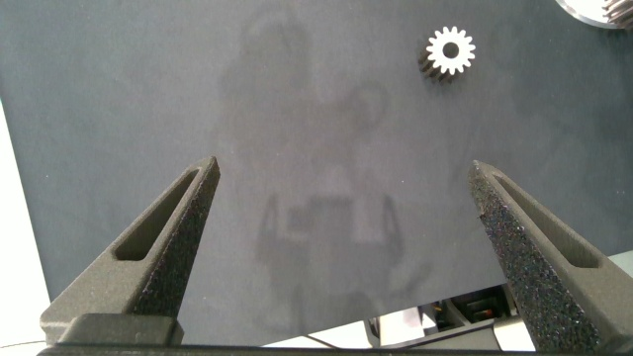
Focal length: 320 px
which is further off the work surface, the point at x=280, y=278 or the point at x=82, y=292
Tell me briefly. It's the point at x=82, y=292.
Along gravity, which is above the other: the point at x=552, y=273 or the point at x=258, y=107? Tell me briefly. The point at x=552, y=273 is higher.
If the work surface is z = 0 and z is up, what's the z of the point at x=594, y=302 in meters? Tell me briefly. Its height is 0.232 metres.
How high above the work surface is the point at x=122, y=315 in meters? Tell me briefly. It's 0.237 metres up.
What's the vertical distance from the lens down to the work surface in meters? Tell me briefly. The camera is at 0.301 metres.
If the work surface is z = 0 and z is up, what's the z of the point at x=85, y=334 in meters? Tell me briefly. Its height is 0.241 metres.
